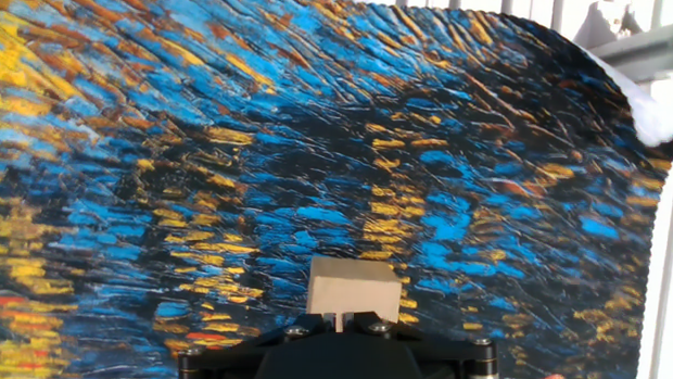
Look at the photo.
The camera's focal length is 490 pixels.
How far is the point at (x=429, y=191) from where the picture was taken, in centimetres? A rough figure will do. Approximately 38 centimetres.
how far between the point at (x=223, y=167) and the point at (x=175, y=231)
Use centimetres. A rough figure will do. It's about 6 centimetres.
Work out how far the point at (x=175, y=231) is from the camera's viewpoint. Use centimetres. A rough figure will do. Estimated at 36 centimetres.
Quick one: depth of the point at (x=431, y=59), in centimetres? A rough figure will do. Estimated at 37 centimetres.
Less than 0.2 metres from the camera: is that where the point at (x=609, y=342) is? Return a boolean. False
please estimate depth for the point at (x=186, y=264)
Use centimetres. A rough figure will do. About 37 centimetres from the camera.
